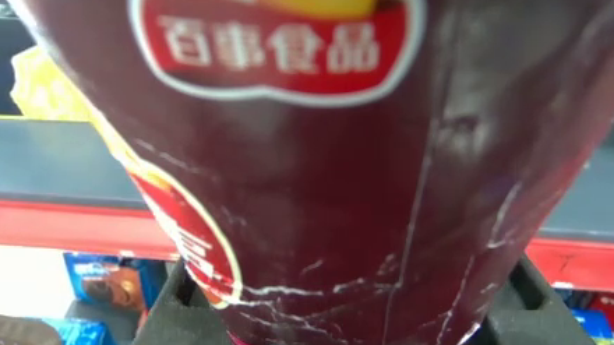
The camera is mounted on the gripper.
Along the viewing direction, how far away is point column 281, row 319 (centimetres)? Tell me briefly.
Along the camera's viewing axis, point column 281, row 319 is 6.4 centimetres out.

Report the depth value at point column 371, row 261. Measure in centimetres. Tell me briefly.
Point column 371, row 261 is at a depth of 5.3 centimetres.

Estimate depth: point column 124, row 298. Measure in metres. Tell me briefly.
The camera sees point column 124, row 298 at a depth of 0.678 metres.

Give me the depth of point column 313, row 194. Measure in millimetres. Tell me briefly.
From where the picture was taken, point column 313, row 194 is about 45 millimetres away.

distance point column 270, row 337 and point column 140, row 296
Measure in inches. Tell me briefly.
The distance of point column 270, row 337 from point column 140, row 296 is about 25.9 inches.

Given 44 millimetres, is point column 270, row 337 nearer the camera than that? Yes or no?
no

